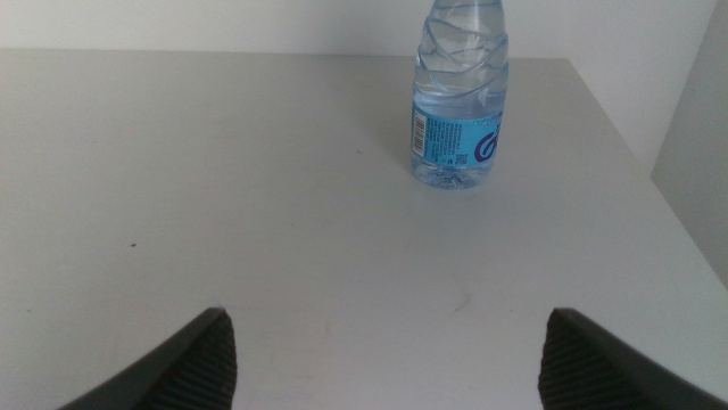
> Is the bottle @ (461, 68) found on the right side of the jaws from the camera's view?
yes
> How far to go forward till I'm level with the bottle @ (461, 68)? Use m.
Looks like 0.243 m.
